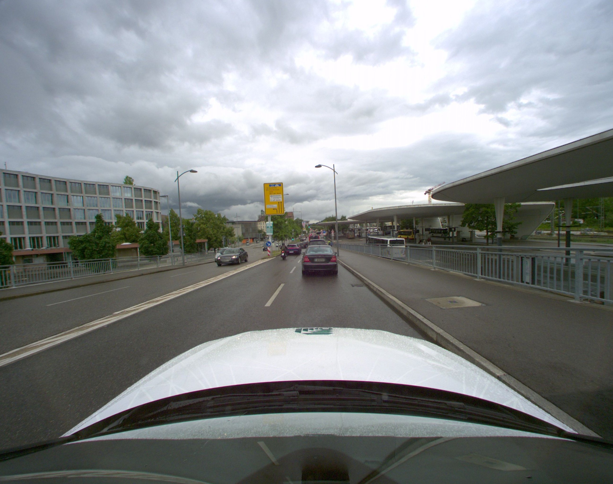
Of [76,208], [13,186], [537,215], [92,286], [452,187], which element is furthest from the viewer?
[76,208]

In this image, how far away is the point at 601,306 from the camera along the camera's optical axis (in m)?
11.8

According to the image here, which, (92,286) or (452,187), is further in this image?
(452,187)

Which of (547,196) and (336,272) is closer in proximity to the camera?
(336,272)

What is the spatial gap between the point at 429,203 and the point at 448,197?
44.0 feet

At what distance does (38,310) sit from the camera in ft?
20.5

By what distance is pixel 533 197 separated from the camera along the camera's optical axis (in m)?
22.1

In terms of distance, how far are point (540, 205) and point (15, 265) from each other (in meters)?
65.1

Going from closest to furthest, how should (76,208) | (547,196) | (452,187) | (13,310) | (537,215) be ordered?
(13,310)
(452,187)
(547,196)
(537,215)
(76,208)

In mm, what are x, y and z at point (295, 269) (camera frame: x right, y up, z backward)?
(-870, -1600, -12883)

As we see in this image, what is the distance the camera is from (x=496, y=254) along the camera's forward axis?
6057mm

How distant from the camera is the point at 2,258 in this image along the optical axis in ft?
34.3

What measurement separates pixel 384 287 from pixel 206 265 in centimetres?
1892

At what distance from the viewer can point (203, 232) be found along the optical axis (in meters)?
53.5

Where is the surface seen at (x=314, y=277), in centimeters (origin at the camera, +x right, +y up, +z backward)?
(14, -155, -981)

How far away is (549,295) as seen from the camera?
14364 mm

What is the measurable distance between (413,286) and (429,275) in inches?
77.7

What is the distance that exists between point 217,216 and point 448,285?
65.1 meters

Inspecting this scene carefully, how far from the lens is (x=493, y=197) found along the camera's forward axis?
19.0 m

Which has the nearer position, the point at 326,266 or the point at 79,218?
the point at 326,266

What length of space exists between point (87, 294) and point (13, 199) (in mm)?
76345

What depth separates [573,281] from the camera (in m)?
4.28

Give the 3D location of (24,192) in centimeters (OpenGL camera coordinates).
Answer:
(-6819, 1143, -5471)
